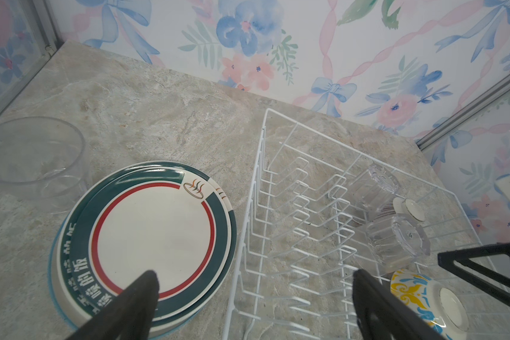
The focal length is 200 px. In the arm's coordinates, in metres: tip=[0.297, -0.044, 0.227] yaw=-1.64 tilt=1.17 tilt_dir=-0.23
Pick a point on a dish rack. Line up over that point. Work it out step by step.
Dish rack: pixel (303, 248)
Spot straight below the gripper: (194, 317)
Offset right in the picture ≈ 0.175 m
Offset up in the picture ≈ 0.096 m
Picture right, in the arm's axes = (cos(yaw), sin(yaw)) = (cos(-1.64), sin(-1.64)) = (-0.069, -0.998)
Picture up, in the arm's axes = (-sin(yaw), cos(yaw)) = (0.998, -0.069)
Move = offset right × picture right + offset up × picture up = 0.175 × (-0.069, -0.998) + 0.096 × (0.998, -0.069) = (0.084, -0.181) m
Goal = tip + move = (0.297, -0.044) + (0.084, -0.181) = (0.381, -0.225) m
Distance to move = √(0.084² + (-0.181)²) = 0.200 m
Lined up to begin with (within 0.02 m)? 0.200 ≥ 0.02, so no
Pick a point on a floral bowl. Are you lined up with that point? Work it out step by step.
Floral bowl: pixel (422, 293)
Spot straight below the gripper: (194, 317)
Offset right in the picture ≈ 0.342 m
Offset up in the picture ≈ 0.028 m
Picture right, in the arm's axes = (cos(yaw), sin(yaw)) = (cos(-1.64), sin(-1.64)) = (-0.069, -0.998)
Picture up, in the arm's axes = (-sin(yaw), cos(yaw)) = (0.998, -0.069)
Move = offset right × picture right + offset up × picture up = 0.342 × (-0.069, -0.998) + 0.028 × (0.998, -0.069) = (0.004, -0.343) m
Goal = tip + move = (0.297, -0.044) + (0.004, -0.343) = (0.301, -0.387) m
Distance to move = √(0.004² + (-0.343)²) = 0.343 m
Lined up (within 0.02 m)? 0.343 ≥ 0.02, so no
